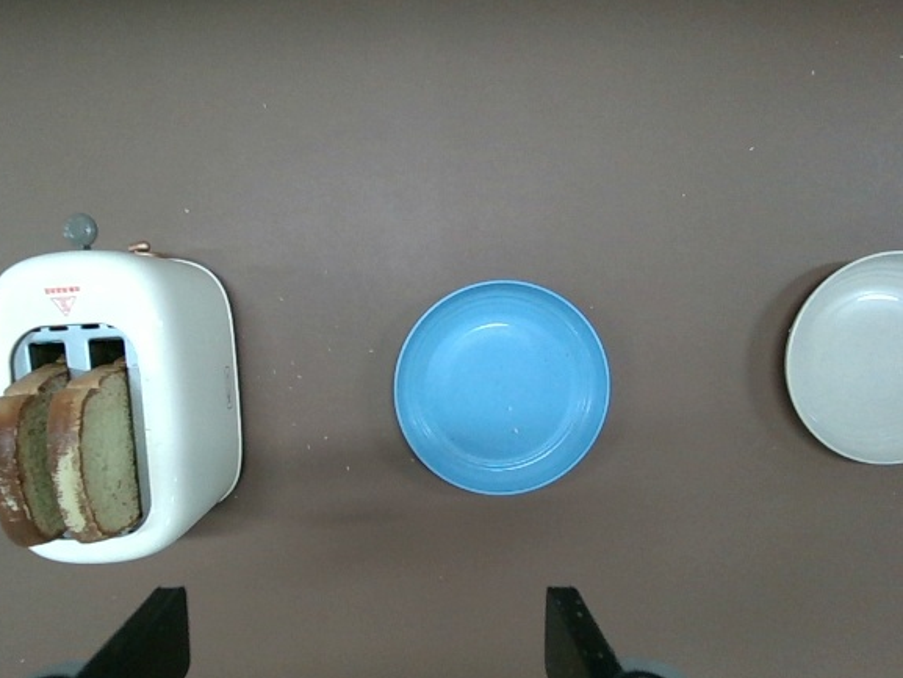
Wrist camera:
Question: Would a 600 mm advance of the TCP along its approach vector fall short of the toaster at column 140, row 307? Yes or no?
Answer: No

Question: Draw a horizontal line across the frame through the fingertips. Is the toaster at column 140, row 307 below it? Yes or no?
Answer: No

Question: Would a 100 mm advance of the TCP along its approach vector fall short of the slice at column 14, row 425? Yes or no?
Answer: Yes

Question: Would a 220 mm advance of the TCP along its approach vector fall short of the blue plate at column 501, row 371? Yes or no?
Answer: Yes

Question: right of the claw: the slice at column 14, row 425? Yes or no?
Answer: No

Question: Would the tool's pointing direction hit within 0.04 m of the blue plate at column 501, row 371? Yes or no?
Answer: No

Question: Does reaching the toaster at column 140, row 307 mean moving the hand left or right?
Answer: Left

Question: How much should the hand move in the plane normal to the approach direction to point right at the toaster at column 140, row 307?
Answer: Left: 173 mm; up: 83 mm

